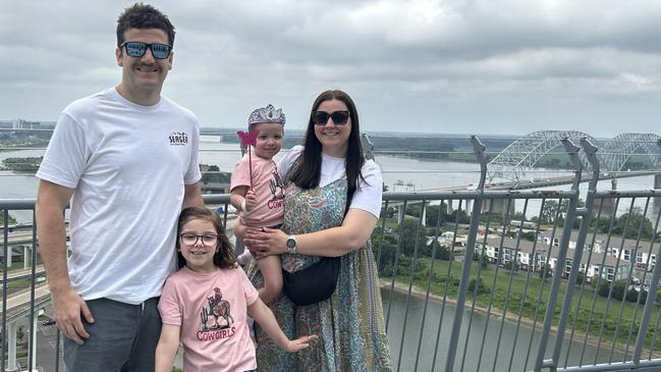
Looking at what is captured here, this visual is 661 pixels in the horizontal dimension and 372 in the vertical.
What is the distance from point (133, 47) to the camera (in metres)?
2.15

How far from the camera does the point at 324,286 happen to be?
2721mm

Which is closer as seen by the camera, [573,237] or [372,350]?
[372,350]

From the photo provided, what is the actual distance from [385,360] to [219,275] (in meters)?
0.98

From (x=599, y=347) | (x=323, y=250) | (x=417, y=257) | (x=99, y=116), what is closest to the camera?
(x=99, y=116)

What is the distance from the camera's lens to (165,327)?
2369 mm

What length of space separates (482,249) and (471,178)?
20.9 inches

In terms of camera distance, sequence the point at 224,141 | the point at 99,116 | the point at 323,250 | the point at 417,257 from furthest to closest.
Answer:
the point at 417,257 > the point at 224,141 > the point at 323,250 > the point at 99,116

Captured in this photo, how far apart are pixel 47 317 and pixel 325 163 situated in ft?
5.57

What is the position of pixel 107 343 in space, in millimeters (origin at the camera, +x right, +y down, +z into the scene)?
(-861, 609, 2223)

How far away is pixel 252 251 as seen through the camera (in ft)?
8.86

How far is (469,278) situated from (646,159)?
104 inches

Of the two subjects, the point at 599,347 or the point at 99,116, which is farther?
the point at 599,347

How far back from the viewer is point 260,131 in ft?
8.99

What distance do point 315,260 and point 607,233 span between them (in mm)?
2957

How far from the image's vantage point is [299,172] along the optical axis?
9.04 feet

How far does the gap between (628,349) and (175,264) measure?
424cm

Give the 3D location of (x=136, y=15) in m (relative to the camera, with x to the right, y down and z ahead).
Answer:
(-0.73, -0.64, 2.17)

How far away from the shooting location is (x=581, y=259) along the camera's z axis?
4.43 meters

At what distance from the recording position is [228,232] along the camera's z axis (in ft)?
10.7

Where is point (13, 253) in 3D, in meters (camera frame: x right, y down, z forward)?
(-1.70, 0.36, 3.09)

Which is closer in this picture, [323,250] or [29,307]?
[323,250]

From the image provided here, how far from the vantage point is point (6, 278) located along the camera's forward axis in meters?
2.94
